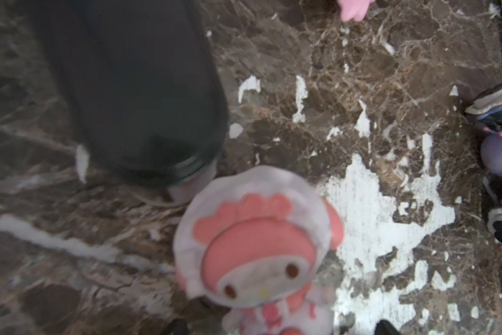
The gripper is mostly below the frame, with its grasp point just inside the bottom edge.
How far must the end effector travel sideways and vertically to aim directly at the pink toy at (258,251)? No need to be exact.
left: 1cm, up: 4cm
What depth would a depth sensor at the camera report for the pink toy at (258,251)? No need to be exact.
approx. 8cm
